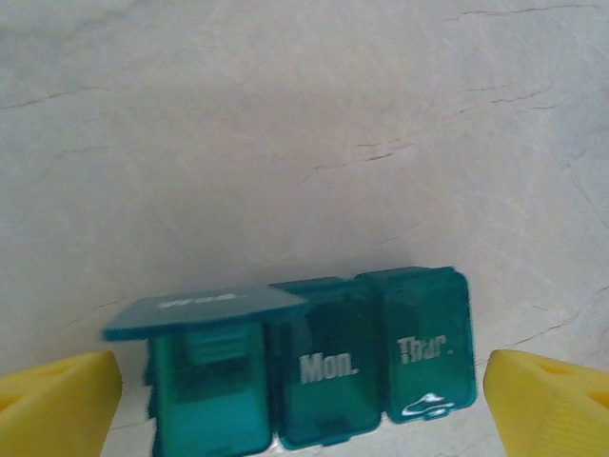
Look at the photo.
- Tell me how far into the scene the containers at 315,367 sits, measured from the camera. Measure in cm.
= 9.2
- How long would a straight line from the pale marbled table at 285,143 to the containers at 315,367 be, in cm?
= 6.5
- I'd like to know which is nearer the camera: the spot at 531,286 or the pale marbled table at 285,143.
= pale marbled table at 285,143
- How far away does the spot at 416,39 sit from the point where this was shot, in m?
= 0.125
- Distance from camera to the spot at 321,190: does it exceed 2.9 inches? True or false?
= True.
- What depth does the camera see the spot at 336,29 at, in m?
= 0.118
